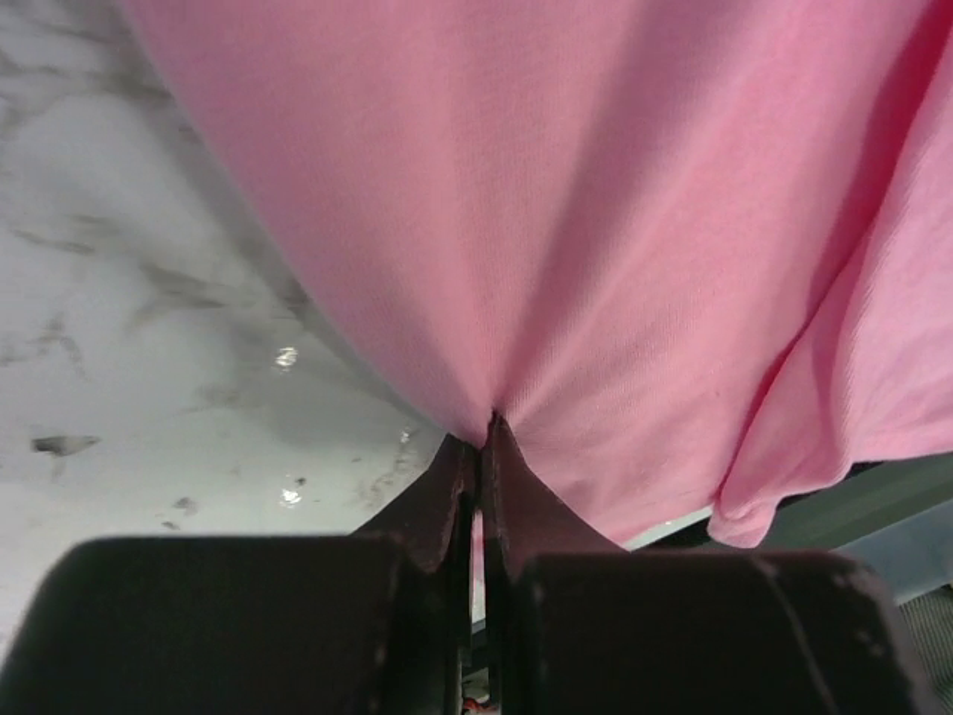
Q: Tell me which way, left or right, the TCP should go for the pink cloth near (649, 227).
A: right
Q: the depth at the pink cloth near (649, 227)? No need to be exact.
A: 11 cm
